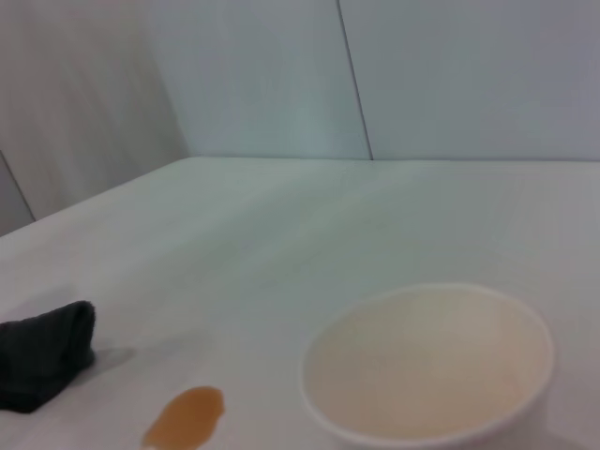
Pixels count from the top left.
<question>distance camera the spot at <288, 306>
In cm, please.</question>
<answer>I'd estimate 37.2 cm.</answer>
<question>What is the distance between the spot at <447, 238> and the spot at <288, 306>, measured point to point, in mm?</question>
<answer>About 125 mm.</answer>
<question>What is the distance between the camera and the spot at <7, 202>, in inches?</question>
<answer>I'd say 76.8 in.</answer>
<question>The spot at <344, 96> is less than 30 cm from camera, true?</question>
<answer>no</answer>
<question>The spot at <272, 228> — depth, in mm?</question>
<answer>Maybe 515 mm.</answer>
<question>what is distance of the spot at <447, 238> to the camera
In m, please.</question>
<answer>Looks like 0.404 m.</answer>
